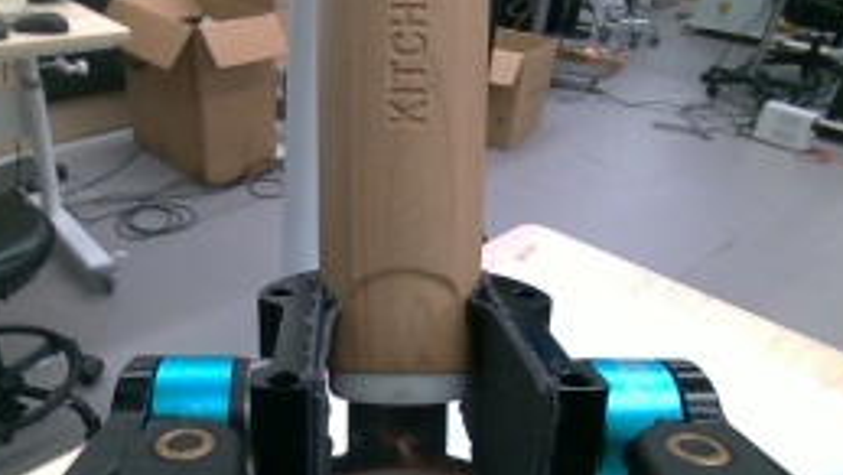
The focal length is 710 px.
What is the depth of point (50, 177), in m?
1.924
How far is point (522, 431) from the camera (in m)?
0.083
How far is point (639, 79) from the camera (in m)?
3.796
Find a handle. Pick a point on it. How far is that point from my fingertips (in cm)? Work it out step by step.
Where the fingertips would meet: pixel (393, 339), depth: about 11.2 cm
Handle: pixel (405, 154), depth: about 9.9 cm
Forward = object depth - fingertip depth = 9.9 - 11.2 = -1.3 cm
Right of the fingertips: about 0.0 cm
Down from the fingertips: about -2.7 cm
Total distance = sqrt(forward^2 + right^2 + down^2) = sqrt((-1.3)^2 + 0.0^2 + (-2.7)^2) = 3.0 cm
